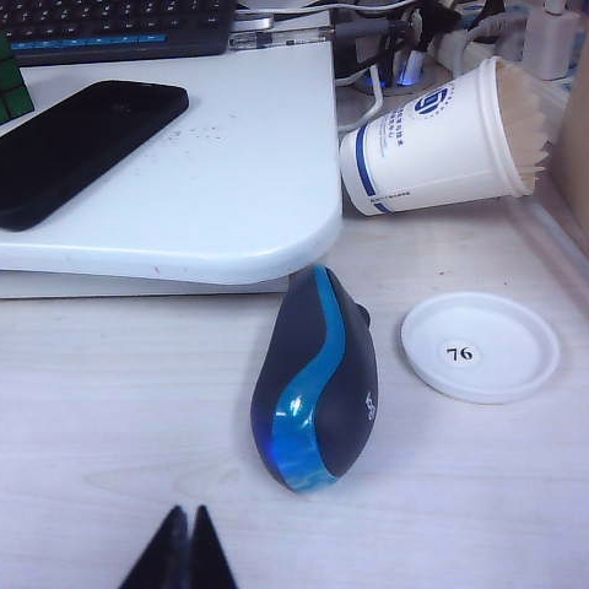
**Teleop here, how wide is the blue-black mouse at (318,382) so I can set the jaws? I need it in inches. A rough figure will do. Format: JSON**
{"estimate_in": 2}

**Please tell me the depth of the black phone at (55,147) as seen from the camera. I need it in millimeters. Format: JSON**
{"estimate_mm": 328}

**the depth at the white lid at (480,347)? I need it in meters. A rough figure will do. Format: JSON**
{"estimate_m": 0.27}

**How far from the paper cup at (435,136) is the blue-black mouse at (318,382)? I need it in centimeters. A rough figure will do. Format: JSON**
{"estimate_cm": 16}

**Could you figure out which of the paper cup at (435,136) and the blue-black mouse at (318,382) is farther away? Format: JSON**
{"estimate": "paper cup"}

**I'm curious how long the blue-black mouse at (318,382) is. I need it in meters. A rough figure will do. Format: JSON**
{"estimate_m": 0.08}

